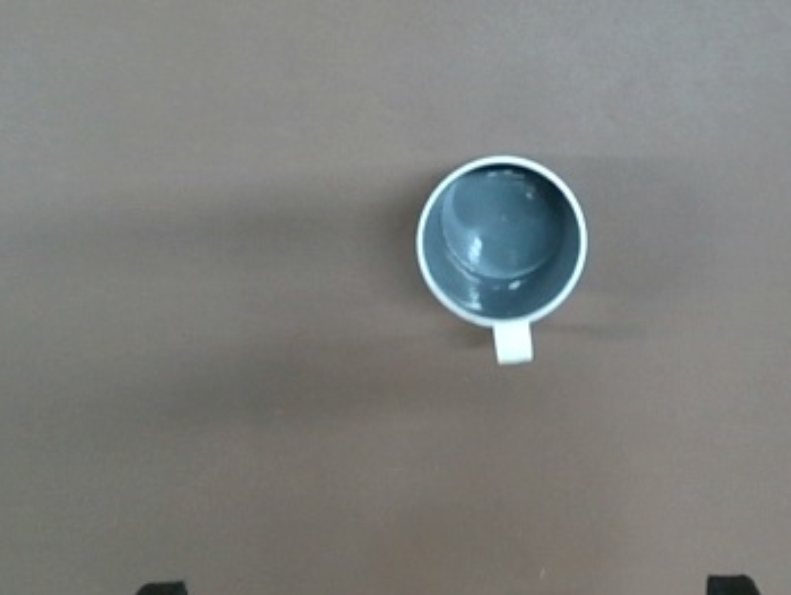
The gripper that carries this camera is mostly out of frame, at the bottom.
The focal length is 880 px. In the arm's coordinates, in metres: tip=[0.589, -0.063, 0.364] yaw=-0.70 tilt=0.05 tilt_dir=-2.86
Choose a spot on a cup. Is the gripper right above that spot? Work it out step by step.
Cup: pixel (502, 234)
Going straight down, the gripper lands at: (499, 283)
Error right in the image ≈ 0.002 m
Error up in the image ≈ 0.027 m
Image right, in the arm's axes = (cos(yaw), sin(yaw)) = (cos(-0.70), sin(-0.70)) = (0.765, -0.644)
Image up, in the arm's axes = (-sin(yaw), cos(yaw)) = (0.644, 0.765)
Move = error right × image right + error up × image up = 0.002 × (0.765, -0.644) + 0.027 × (0.644, 0.765) = (0.019, 0.019) m
Target = tip + move = (0.589, -0.063) + (0.019, 0.019) = (0.608, -0.044) m
Distance to move = √(0.019² + 0.019²) = 0.027 m
Lined up (within 0.02 m)? 0.027 ≥ 0.02, so no
